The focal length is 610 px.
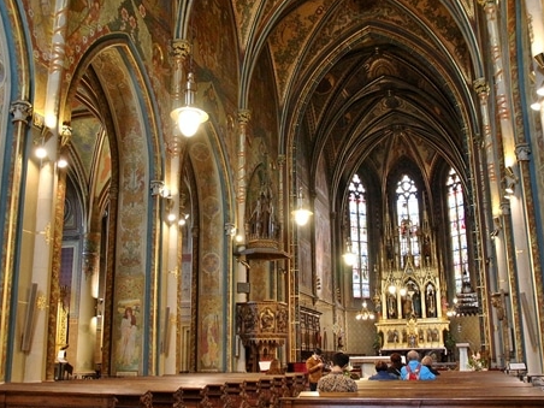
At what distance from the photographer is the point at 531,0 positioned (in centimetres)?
756

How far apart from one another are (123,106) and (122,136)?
0.67 metres

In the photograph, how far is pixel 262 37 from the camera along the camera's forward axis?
19088 mm

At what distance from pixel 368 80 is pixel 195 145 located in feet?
43.5

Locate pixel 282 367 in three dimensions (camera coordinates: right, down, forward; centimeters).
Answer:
(32, 519, 1943)

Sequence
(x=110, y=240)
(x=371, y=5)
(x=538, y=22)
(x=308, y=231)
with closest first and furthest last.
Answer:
(x=538, y=22) → (x=110, y=240) → (x=371, y=5) → (x=308, y=231)

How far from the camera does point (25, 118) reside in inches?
363

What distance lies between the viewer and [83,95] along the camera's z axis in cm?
1765

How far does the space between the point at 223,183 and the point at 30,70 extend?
8.52 metres

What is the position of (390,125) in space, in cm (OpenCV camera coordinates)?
(627, -414, 3239)

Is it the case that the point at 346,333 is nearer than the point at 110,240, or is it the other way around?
the point at 110,240

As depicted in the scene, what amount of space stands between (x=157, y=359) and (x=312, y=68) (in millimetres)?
13942

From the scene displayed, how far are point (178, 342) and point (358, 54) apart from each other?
15692 millimetres

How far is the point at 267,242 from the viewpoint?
58.7ft

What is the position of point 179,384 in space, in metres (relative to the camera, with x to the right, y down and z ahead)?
(-1.35, 2.64, 8.95)

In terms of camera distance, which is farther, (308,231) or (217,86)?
(308,231)

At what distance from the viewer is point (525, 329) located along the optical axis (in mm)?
10980

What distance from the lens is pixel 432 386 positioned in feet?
23.2

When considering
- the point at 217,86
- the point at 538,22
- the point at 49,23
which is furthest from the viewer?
the point at 217,86

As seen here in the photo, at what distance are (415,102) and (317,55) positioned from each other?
8.17 m

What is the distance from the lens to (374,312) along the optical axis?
110 ft

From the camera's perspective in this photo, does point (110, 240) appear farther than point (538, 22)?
Yes

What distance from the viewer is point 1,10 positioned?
914 cm
